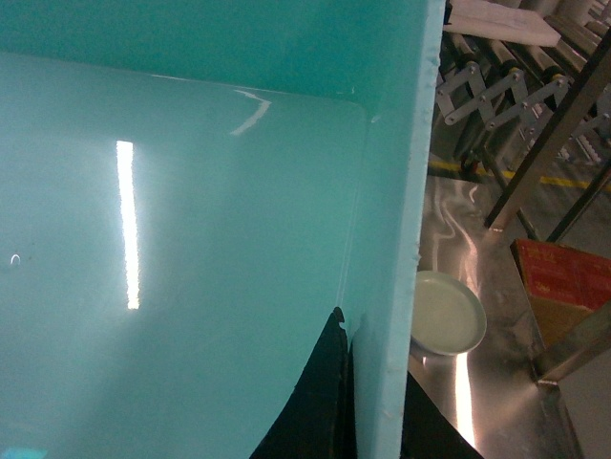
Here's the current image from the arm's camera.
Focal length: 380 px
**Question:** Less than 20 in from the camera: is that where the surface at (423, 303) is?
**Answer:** No.

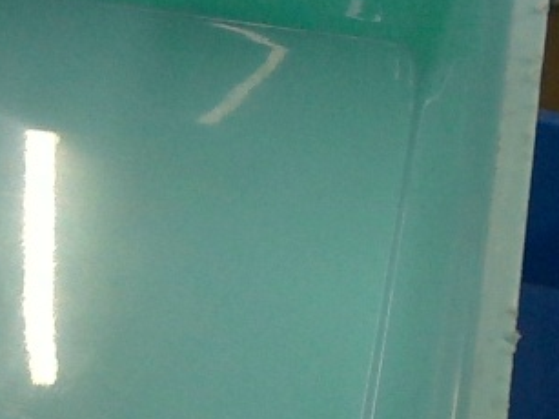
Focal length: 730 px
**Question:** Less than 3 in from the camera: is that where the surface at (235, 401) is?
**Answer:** No.

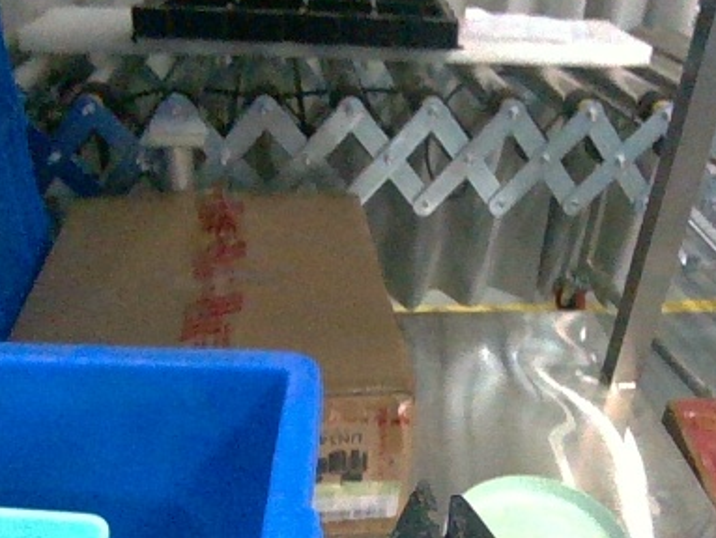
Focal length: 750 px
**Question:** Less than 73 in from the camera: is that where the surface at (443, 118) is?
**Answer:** Yes.

